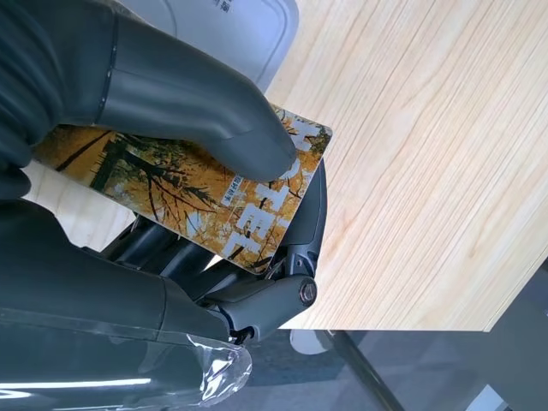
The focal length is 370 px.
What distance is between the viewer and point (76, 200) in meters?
0.180

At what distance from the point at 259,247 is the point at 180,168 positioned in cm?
3.9

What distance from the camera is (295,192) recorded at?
129 mm

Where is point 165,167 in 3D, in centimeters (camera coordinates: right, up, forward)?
(-3.7, 1.3, 12.8)

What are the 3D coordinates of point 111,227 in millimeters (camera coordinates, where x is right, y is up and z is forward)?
(-85, -11, 194)

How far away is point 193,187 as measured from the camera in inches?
5.04

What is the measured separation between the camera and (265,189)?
0.423 ft

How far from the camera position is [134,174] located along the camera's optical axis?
12.8 centimetres

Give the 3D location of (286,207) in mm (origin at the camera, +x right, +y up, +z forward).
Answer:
(4, -1, 129)

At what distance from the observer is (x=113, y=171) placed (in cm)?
12.7

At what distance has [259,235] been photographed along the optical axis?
0.419 ft

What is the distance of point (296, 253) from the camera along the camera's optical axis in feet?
0.450

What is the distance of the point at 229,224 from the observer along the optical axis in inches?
5.03

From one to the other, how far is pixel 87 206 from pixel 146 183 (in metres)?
0.075
